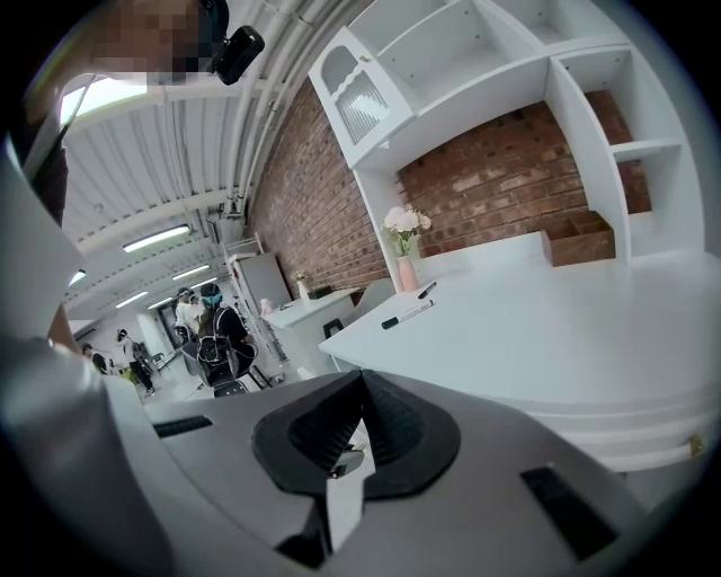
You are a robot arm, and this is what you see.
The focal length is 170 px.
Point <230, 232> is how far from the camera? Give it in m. The depth is 3.057 m.
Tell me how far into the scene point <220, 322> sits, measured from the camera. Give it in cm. Its depth is about 110.1 cm.
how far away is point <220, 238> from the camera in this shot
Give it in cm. 310.0 cm from the camera.
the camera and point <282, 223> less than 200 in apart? Yes
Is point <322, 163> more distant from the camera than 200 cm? No
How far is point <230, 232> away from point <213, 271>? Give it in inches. Approximately 54.8 in.
